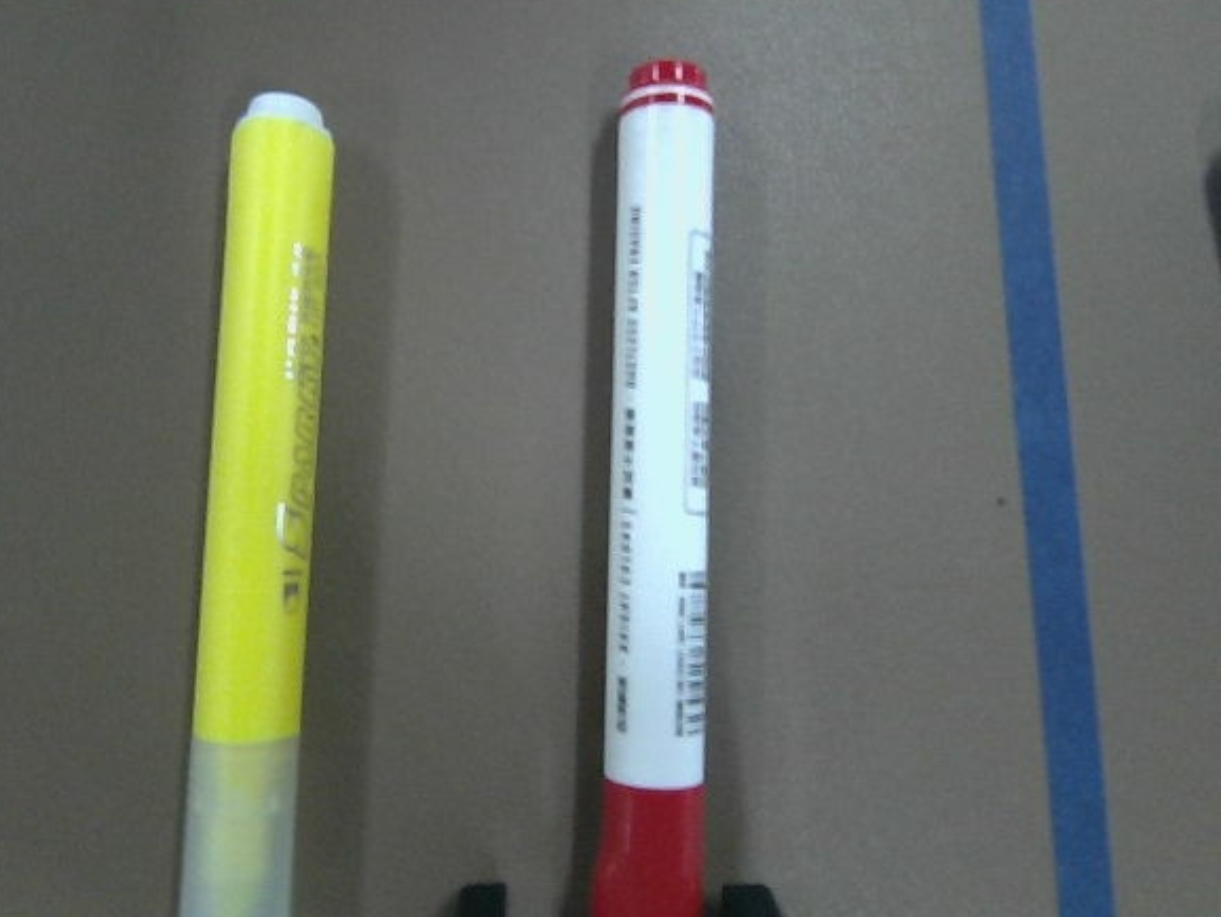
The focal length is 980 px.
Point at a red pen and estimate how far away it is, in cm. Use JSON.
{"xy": [651, 865], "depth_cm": 14.2}
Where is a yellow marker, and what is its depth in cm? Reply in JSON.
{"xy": [271, 347], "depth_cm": 14.9}
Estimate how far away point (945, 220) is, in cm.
17.5
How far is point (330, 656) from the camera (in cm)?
15.7
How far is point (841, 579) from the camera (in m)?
0.165
